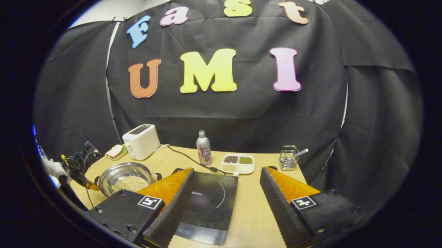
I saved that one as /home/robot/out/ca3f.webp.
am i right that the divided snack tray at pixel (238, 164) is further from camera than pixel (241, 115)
No.

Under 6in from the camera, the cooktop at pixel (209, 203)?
No.

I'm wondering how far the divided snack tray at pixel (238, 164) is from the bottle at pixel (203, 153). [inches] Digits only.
7.0

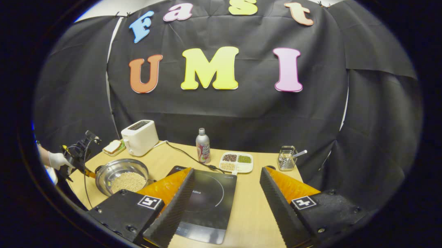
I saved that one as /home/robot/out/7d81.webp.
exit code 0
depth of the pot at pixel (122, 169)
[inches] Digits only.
17.6

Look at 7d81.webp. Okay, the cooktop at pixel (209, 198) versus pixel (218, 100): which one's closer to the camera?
cooktop at pixel (209, 198)

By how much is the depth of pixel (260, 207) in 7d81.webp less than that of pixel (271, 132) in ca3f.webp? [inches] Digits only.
15.7

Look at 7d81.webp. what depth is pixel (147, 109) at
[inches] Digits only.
33.2

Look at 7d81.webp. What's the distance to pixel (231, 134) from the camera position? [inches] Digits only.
31.6

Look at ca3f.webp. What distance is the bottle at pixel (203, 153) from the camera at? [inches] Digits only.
23.8

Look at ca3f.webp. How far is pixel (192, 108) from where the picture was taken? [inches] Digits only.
31.0

